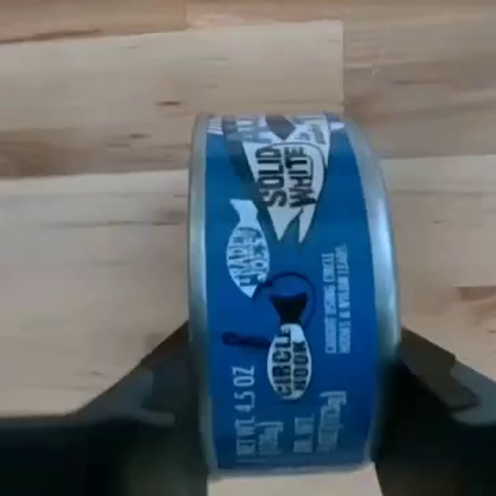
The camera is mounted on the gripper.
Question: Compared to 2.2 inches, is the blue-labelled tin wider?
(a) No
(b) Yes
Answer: a

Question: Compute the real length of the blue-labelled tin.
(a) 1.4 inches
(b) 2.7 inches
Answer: b

